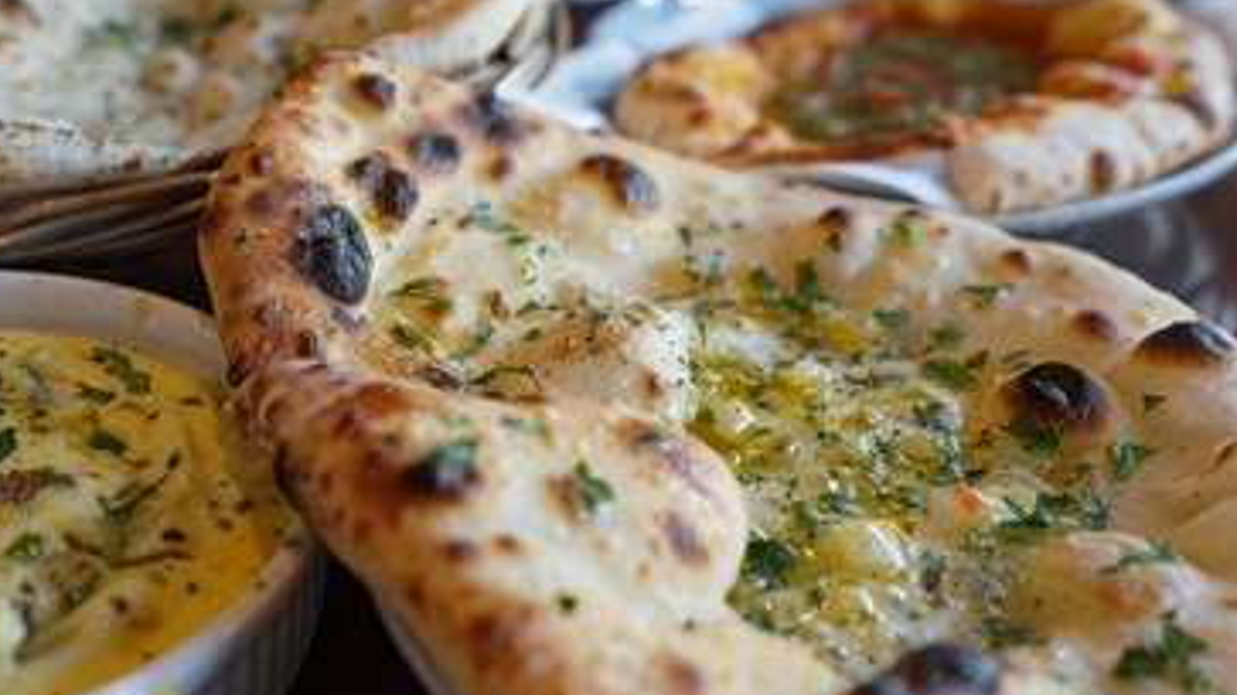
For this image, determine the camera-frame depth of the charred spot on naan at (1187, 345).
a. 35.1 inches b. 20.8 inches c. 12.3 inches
b.
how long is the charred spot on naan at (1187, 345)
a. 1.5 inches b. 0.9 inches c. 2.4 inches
b.
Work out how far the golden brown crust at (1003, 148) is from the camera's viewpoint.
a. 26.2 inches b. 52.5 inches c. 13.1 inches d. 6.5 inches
a.
